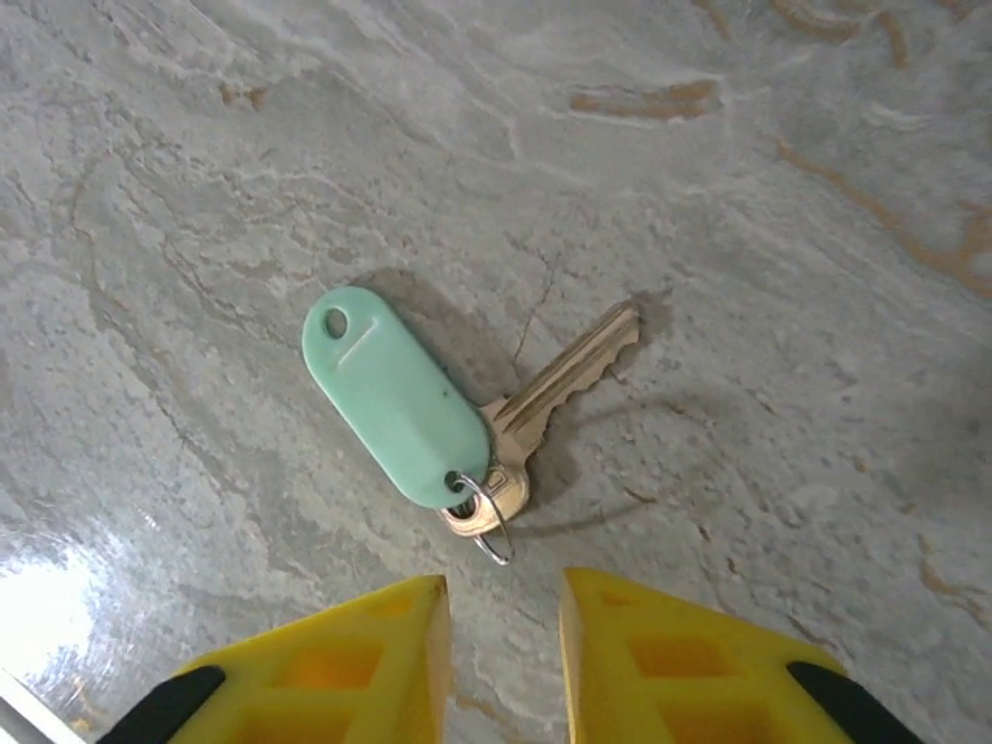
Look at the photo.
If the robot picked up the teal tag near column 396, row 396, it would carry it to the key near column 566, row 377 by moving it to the right in the frame.
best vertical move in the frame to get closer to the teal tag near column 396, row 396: up
